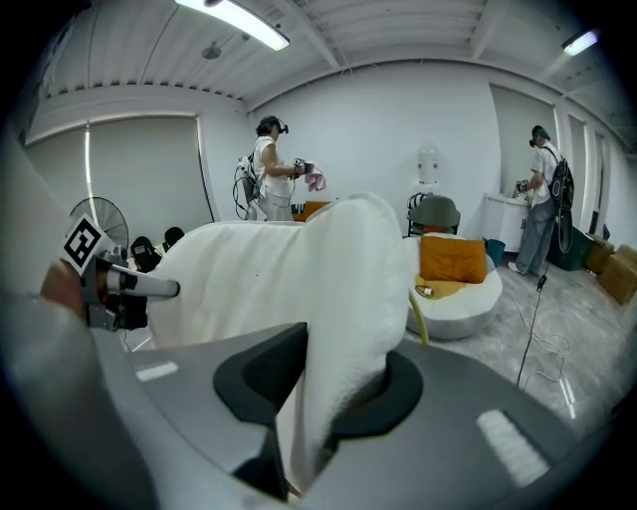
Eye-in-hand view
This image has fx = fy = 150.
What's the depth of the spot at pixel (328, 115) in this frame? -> Approx. 179.9 cm.
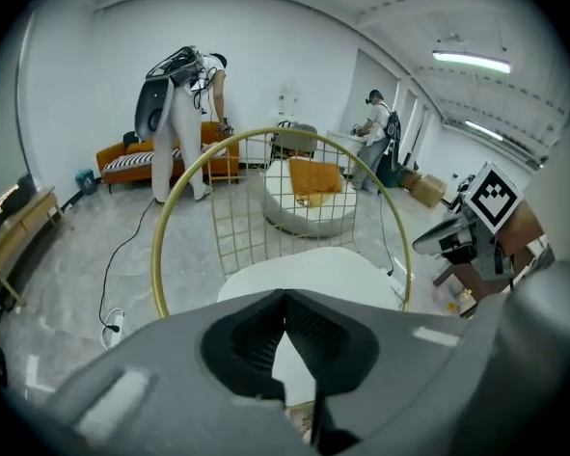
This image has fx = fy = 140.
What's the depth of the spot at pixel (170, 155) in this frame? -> Approx. 97.8 cm.
